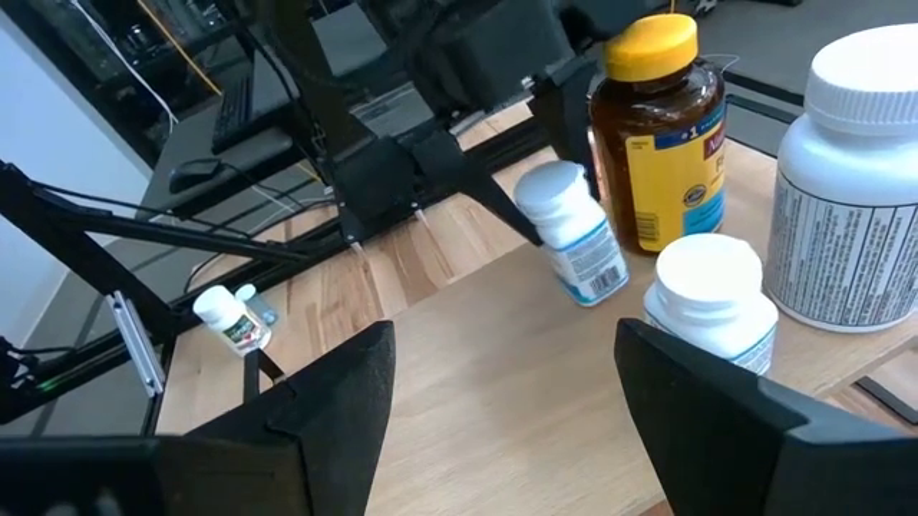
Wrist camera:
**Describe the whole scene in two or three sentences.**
Several bottles, most of them white with white caps, stand on a light wooden surface, along with a brown bottle that has a yellow cap. Black gripper jaws frame the bottom of the view, and another dark robotic arm reaches in from the top. A keyboard and a mouse sit on a dark desk in the background.

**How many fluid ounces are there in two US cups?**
Two US cups equal 16 US fluid ounces.

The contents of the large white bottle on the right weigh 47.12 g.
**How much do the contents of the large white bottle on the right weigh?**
47.12 g

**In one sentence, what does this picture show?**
It shows a robotic workspace where black grippers are positioned around labelled bottles on a wooden surface.

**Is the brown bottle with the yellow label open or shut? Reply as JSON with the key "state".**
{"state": "shut"}

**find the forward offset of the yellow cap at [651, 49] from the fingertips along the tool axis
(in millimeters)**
About 152 millimeters

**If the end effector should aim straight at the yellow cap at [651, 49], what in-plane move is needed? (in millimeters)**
Right: 79 millimeters; up: 72 millimeters

